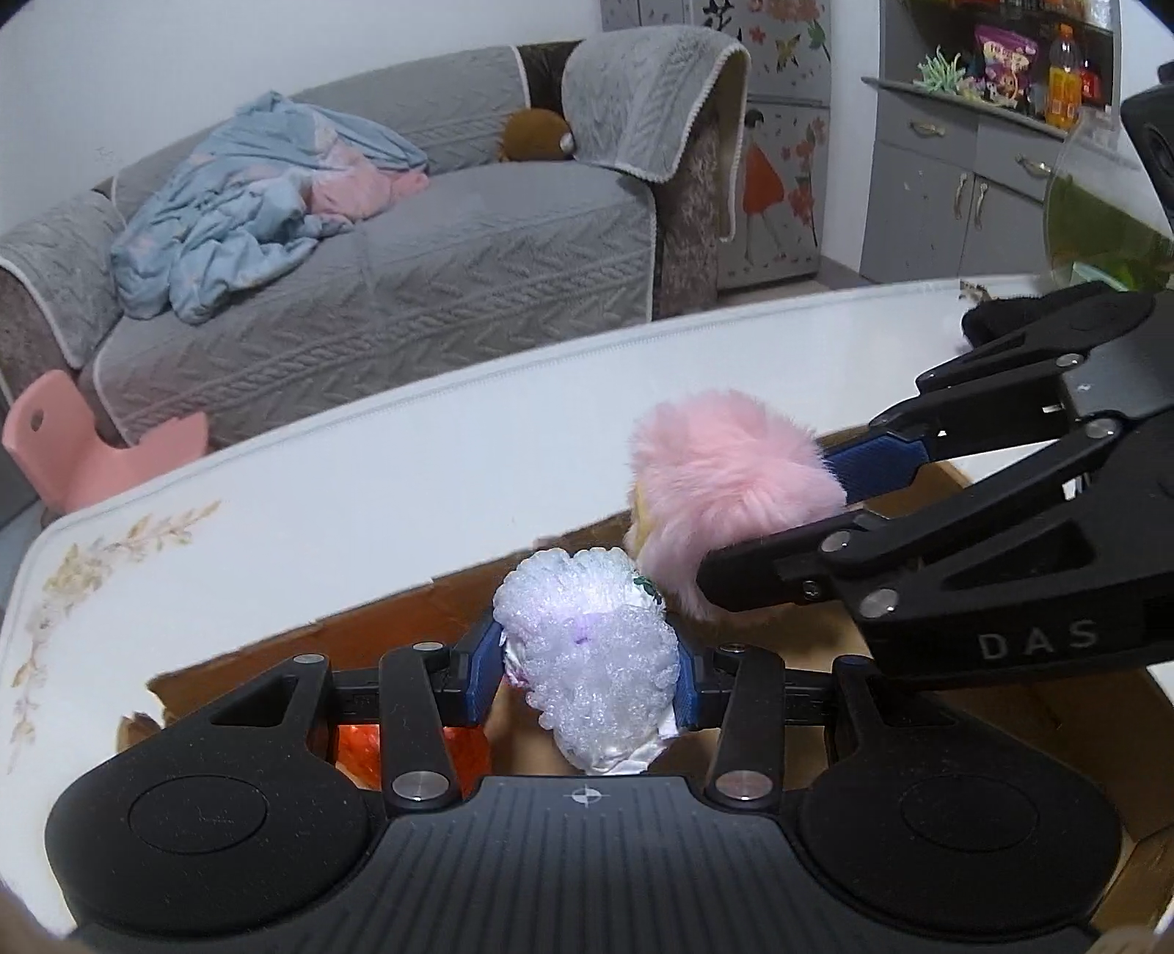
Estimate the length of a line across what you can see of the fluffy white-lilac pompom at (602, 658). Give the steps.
True span ≈ 4.2 cm
Opposite edges: (507, 678), (676, 643)
Span in pixels = √((676 - 507)² + (678 - 643)²) = 173 px
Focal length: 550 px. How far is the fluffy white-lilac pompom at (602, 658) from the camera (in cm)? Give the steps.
Depth = focal length × true span / span in pixels = 550 × 4.2 / 173 = 13.4 cm
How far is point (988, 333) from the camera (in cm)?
31.4
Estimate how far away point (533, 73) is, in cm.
117.5
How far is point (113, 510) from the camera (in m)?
0.29
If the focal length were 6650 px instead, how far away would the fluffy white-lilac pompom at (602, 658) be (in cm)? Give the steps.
Depth = focal length × true span / span in pixels = 6650 × 4.2 / 173 = 161.4 cm
